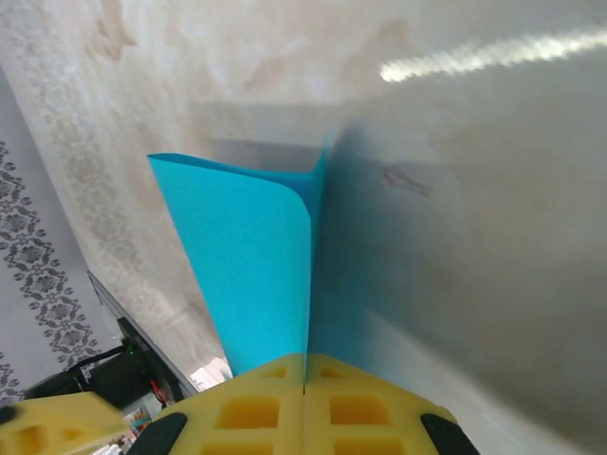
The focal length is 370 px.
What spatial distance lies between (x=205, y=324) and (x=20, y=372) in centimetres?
62.2

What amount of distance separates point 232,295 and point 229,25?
0.295 feet

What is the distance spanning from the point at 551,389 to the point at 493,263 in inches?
1.09

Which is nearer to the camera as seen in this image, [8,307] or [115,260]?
[115,260]

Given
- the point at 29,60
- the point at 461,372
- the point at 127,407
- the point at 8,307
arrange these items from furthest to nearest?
1. the point at 8,307
2. the point at 127,407
3. the point at 29,60
4. the point at 461,372

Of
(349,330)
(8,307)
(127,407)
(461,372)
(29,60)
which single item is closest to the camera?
(461,372)

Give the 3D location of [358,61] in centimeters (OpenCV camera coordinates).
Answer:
(1.2, -3.7, 8.0)

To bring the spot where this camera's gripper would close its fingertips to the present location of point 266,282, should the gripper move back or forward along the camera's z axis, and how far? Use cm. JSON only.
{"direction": "forward", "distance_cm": 2.9}

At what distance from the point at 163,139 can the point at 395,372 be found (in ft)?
0.46

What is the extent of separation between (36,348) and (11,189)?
283mm

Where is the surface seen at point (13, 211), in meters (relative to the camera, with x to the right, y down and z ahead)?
(-0.470, -0.032, 0.597)

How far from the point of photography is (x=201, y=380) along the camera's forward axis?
12.07 inches

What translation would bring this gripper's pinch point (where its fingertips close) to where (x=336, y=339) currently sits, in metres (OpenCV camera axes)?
(0.010, 0.001, 0.033)

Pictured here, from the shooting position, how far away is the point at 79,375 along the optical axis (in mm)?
400

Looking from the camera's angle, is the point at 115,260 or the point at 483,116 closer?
the point at 483,116

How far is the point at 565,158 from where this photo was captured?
58mm

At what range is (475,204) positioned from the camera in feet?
0.23

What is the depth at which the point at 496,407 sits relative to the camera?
85 millimetres

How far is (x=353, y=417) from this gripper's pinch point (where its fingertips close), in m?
0.02

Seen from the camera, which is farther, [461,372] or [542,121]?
[461,372]

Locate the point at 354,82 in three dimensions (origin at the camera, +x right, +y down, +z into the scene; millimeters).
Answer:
(11, -33, 82)

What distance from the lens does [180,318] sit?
279 millimetres

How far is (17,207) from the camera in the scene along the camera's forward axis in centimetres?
59.9

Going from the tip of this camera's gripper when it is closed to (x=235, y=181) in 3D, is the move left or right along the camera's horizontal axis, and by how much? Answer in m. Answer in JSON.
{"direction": "left", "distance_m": 0.021}

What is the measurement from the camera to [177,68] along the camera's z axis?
13.9 cm

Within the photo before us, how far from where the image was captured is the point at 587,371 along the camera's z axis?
0.220 feet

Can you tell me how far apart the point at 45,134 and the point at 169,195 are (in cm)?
42.3
